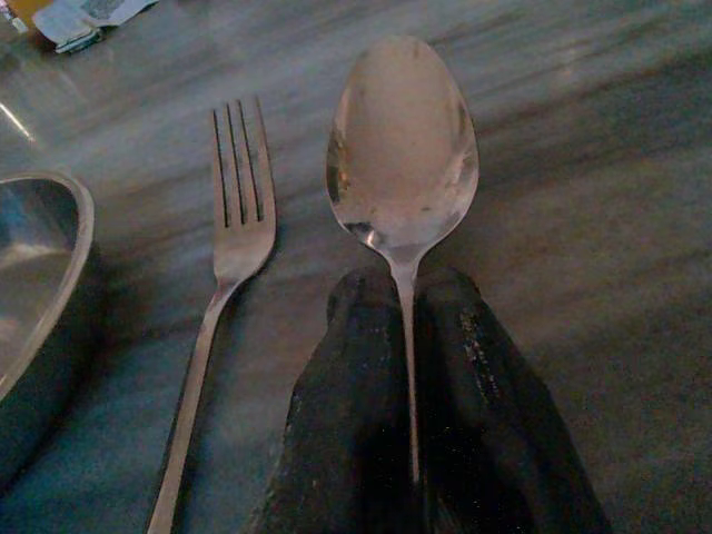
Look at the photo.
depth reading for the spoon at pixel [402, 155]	11.5 centimeters
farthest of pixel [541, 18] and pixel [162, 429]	Pixel [541, 18]
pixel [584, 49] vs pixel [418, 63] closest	Pixel [418, 63]
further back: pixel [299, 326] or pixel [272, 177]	Pixel [272, 177]
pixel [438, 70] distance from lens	11.7 centimeters
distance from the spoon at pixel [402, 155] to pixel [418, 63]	2.4 centimeters
